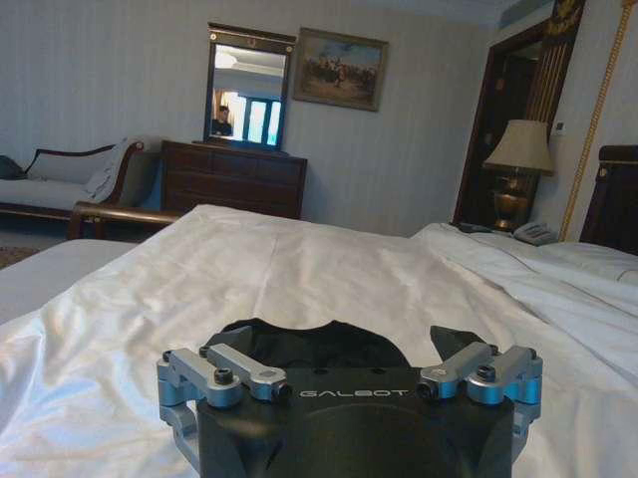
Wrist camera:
Input: Camera-to-spot at [128, 162] range? Tell me briefly.
Output: The spot at [128, 162] sits about 2.83 metres away.
Input: Camera-to-spot at [376, 77] range? Tell me briefly.
Output: The spot at [376, 77] sits about 3.51 metres away.
Input: Camera-to-spot at [284, 39] range? Tell me briefly.
Output: The spot at [284, 39] sits about 3.33 metres away.
Input: Camera-to-spot at [502, 158] range? Tell me briefly.
Output: The spot at [502, 158] sits about 2.47 metres away.
Input: Camera-to-spot at [286, 245] range? Tell me briefly.
Output: The spot at [286, 245] sits about 1.29 metres away.
